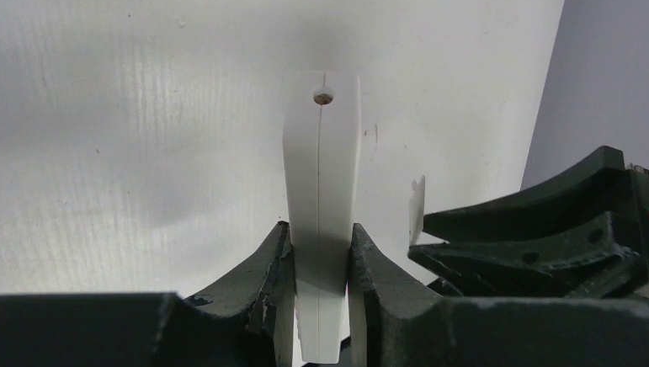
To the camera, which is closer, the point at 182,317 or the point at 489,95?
the point at 182,317

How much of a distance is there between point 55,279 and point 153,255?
0.053 meters

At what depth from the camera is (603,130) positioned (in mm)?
644

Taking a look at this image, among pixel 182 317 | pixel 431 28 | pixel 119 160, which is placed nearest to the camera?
pixel 182 317

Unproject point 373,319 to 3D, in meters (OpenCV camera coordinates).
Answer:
(0.009, 0.026, 0.067)

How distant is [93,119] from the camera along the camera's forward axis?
0.185 m

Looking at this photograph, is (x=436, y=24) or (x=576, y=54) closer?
(x=436, y=24)

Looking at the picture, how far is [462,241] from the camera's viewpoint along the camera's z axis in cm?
25.6

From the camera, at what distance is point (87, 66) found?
17.7 cm

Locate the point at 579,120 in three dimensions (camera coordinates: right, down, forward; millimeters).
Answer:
(491, -121, 669)

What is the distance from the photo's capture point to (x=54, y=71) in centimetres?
16.9

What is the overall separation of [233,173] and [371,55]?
0.547ft

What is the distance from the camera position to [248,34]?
0.233m

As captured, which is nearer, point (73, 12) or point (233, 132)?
point (73, 12)

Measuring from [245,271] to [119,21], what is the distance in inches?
6.48

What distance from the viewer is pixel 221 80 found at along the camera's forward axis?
229mm

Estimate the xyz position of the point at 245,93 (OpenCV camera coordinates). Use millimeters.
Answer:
(-54, -61, 244)

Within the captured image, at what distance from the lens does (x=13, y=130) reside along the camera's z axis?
0.539 ft

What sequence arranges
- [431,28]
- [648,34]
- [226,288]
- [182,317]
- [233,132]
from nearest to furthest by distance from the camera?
[182,317]
[226,288]
[233,132]
[431,28]
[648,34]

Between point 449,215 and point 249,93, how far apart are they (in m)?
0.164

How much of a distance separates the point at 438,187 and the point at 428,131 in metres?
0.088

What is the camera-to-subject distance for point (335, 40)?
287 millimetres
